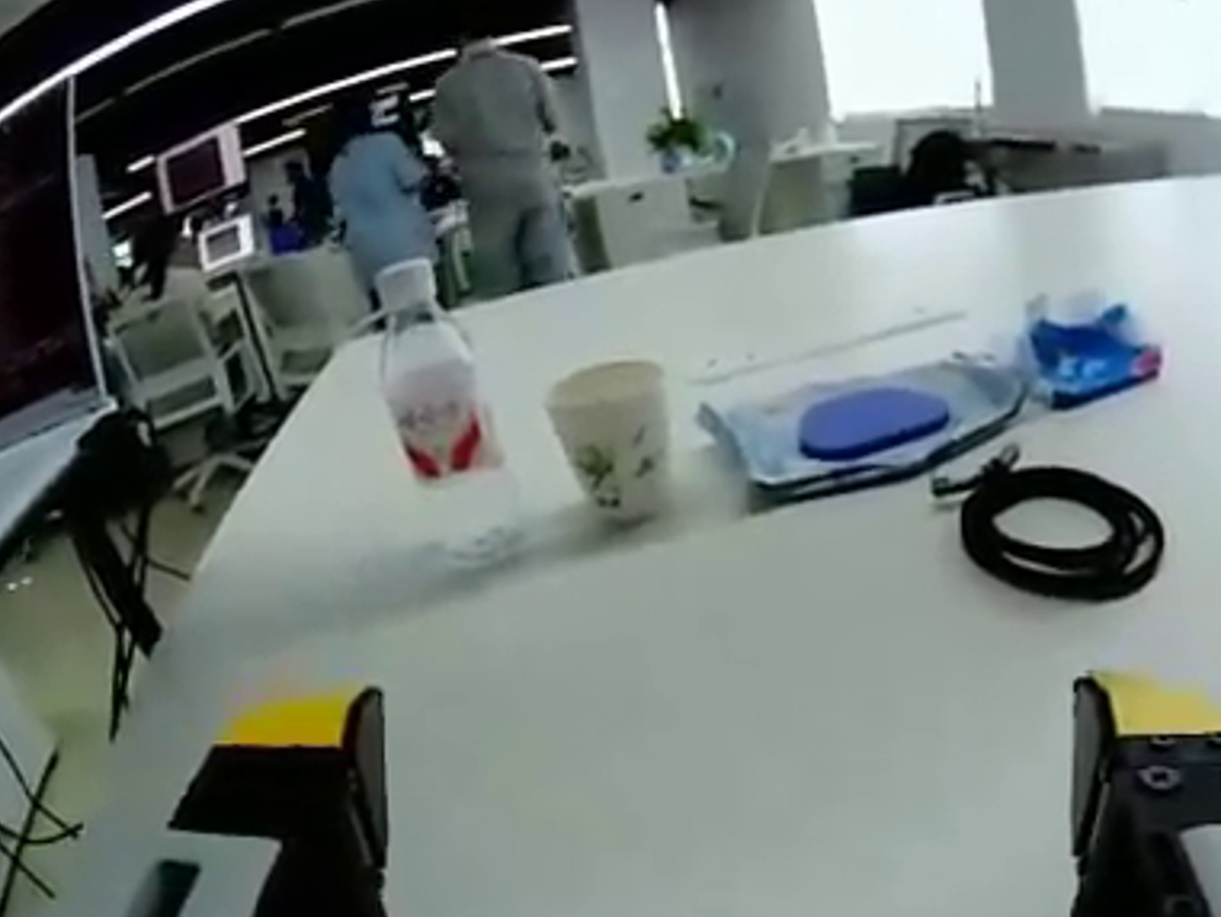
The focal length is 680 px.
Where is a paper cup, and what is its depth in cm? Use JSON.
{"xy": [610, 415], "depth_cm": 36.6}
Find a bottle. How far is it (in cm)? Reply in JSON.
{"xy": [437, 402], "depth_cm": 33.6}
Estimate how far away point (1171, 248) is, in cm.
79.8
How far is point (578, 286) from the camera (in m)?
1.066
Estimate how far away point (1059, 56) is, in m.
2.481
